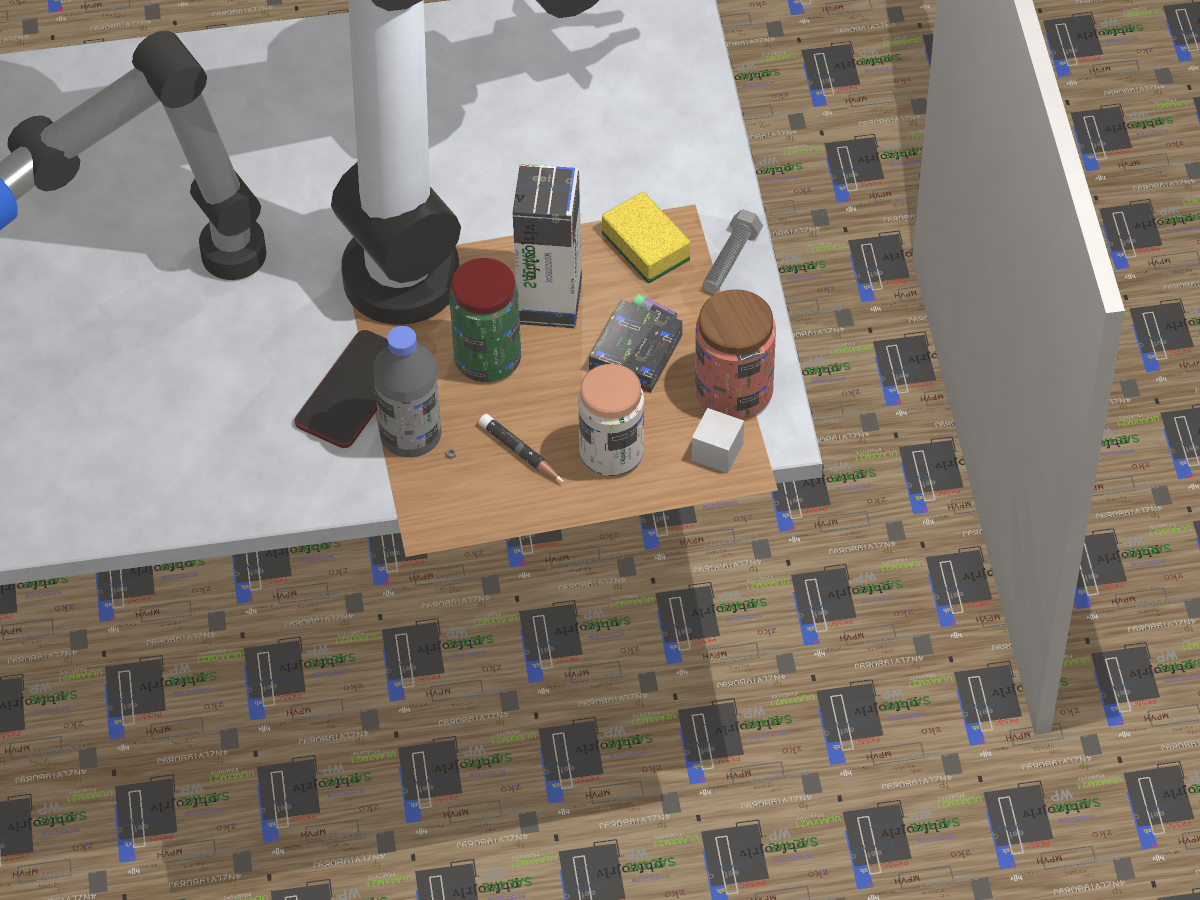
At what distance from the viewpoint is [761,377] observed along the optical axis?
3.84m

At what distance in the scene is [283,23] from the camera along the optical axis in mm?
4237

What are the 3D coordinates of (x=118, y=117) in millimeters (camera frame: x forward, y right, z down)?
(3764, -506, -349)

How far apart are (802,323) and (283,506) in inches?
44.49

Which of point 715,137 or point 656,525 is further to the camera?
point 656,525

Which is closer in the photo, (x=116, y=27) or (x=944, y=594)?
(x=944, y=594)

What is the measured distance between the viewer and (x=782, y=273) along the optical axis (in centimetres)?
480.9

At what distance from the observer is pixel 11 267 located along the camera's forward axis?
4029mm

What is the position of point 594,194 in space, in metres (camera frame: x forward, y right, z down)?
(4.080, -0.006, -0.291)

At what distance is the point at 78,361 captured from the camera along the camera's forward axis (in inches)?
155.55

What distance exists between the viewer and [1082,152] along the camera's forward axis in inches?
193.92

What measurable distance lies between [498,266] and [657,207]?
25.9 centimetres

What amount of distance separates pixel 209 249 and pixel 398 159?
0.32 meters

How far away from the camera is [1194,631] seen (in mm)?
4473

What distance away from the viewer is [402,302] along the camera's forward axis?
3.95 metres

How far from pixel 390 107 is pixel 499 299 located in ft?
0.81

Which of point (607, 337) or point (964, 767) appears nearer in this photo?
point (607, 337)

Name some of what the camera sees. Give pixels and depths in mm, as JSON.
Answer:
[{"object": "bolt", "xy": [732, 248], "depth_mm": 4002}, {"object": "jar", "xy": [735, 353], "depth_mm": 3796}]
